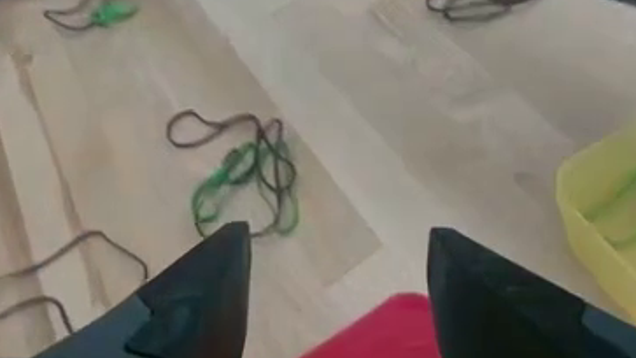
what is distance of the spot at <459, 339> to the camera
92 mm.
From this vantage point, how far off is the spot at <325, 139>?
433 mm.
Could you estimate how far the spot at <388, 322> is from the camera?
297 mm.
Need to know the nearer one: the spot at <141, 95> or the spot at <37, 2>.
The spot at <141, 95>.
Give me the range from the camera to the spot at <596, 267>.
327 mm.
